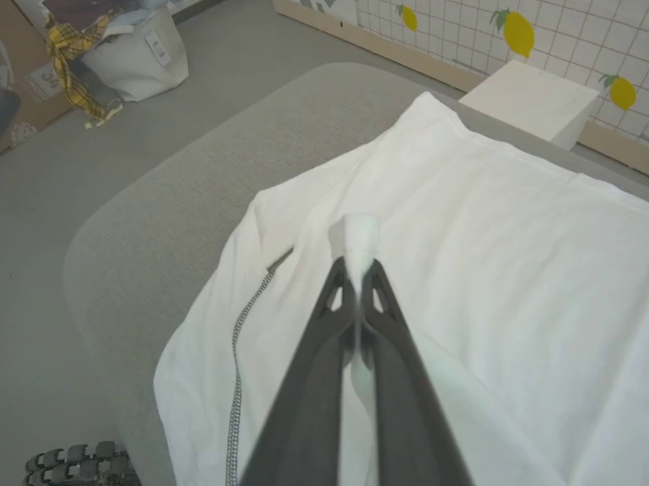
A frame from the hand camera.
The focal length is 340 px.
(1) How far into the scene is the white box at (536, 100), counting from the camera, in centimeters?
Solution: 73.8
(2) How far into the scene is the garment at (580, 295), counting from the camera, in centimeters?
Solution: 26.1
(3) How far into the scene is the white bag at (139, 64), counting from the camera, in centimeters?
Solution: 126.4
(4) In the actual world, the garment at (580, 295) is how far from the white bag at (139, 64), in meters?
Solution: 1.539
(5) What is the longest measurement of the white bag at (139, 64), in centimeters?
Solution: 34.5
